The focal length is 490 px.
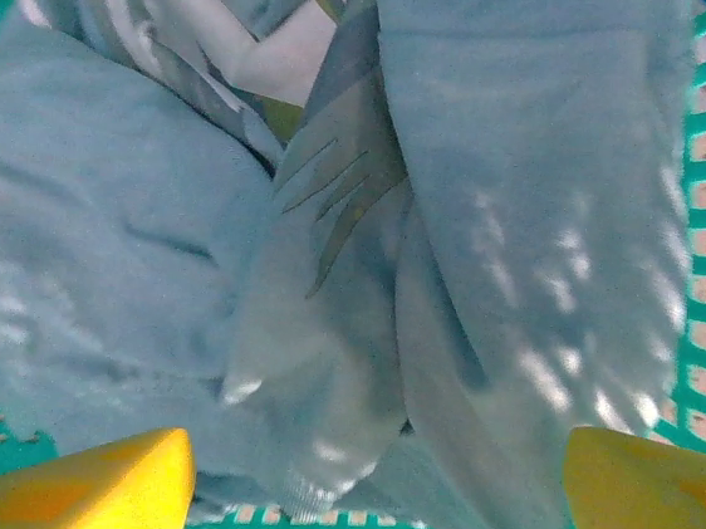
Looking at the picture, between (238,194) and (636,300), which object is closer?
(636,300)

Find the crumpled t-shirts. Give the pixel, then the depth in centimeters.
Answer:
(343, 277), 12.1 centimeters

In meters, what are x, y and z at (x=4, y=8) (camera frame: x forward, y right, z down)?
(0.191, -0.133, -0.098)

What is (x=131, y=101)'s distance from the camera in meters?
0.15

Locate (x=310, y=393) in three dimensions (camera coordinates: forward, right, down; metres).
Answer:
(0.127, -0.011, 0.033)

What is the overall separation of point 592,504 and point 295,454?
0.249 ft

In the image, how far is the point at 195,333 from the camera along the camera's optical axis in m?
0.15

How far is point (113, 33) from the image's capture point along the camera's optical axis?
6.11 inches

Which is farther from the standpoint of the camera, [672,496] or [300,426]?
[300,426]

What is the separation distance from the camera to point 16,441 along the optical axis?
209mm

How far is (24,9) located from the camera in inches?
6.41

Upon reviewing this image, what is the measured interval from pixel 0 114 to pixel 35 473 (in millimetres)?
127

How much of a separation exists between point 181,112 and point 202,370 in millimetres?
75

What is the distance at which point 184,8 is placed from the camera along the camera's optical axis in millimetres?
155

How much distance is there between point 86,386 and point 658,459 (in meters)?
0.17

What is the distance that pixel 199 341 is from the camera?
0.488 ft

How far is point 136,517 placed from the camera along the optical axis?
0.07 meters

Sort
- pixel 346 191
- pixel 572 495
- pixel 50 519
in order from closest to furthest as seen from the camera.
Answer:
pixel 50 519 < pixel 572 495 < pixel 346 191
